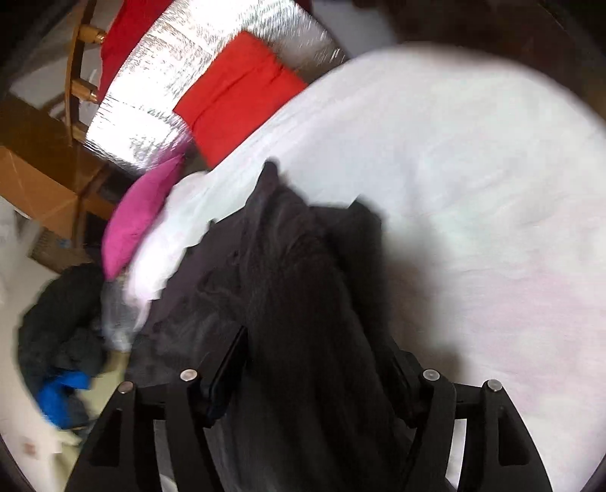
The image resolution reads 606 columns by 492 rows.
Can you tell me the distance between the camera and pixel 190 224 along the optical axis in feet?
1.67

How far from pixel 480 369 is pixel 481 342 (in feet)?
0.05

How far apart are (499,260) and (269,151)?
0.37 m

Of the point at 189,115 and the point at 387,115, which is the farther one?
the point at 189,115

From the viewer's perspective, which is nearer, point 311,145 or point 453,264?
point 453,264

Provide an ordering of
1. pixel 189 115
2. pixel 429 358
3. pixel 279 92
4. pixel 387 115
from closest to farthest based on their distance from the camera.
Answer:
pixel 429 358
pixel 387 115
pixel 279 92
pixel 189 115

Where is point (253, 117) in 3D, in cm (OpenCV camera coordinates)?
(-14.7, -41.2, 54.3)

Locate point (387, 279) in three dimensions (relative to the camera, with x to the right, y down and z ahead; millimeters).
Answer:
(55, 10, 152)

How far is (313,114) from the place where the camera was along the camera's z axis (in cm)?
33.4

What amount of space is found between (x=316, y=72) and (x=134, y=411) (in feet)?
3.11

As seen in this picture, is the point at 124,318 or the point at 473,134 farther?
the point at 124,318

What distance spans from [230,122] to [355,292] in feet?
2.19

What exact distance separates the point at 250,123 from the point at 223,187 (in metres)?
0.26

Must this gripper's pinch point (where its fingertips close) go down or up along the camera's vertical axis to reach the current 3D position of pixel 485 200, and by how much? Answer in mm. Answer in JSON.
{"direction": "up", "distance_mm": 81}

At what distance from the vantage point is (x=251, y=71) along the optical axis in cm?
49.7

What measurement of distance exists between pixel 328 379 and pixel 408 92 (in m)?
0.32

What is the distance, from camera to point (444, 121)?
164 millimetres

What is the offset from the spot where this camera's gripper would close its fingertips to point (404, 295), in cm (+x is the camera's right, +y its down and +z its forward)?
(6.2, -1.7, 1.0)

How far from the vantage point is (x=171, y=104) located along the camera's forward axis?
0.61 meters

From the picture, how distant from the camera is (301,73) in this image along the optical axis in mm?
625

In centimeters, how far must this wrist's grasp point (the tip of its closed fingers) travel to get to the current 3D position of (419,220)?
10.7

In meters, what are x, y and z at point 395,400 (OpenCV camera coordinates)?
(0.034, 0.052, 0.074)

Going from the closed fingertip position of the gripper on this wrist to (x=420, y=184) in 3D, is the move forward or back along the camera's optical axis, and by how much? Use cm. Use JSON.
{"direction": "forward", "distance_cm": 3.1}

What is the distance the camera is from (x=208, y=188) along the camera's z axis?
1.699 feet

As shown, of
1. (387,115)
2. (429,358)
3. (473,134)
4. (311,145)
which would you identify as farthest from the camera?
(311,145)

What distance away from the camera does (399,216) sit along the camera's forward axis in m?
0.16

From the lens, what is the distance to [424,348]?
11.7cm
